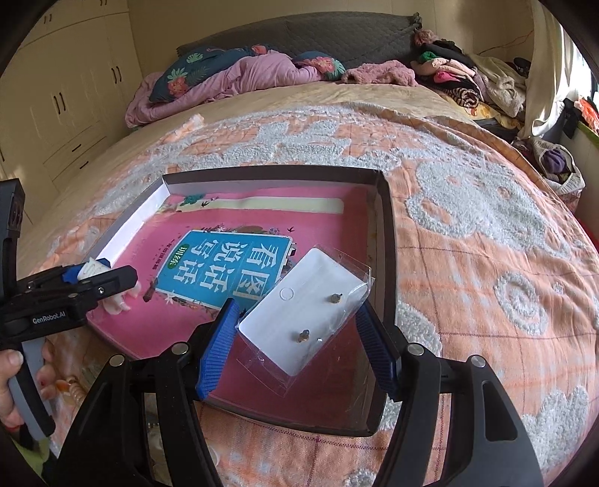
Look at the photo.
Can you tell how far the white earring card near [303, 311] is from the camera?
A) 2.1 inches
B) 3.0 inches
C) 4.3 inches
C
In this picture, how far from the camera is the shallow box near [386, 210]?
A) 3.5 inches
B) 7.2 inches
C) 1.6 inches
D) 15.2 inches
B
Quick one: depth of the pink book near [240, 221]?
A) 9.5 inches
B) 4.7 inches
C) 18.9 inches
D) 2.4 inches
A
